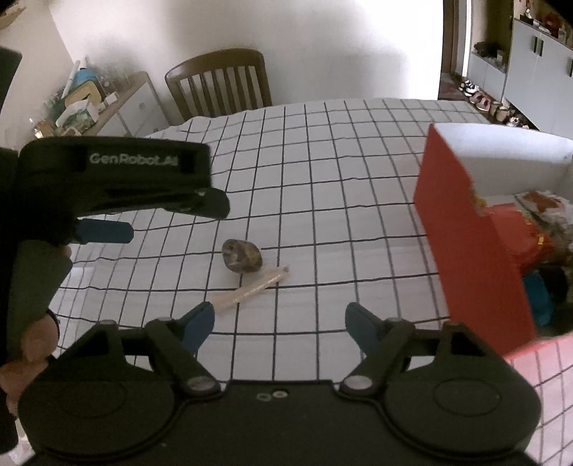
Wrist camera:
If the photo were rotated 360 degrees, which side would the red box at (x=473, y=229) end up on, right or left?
Right.
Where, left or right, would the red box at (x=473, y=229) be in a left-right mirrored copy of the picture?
Left.
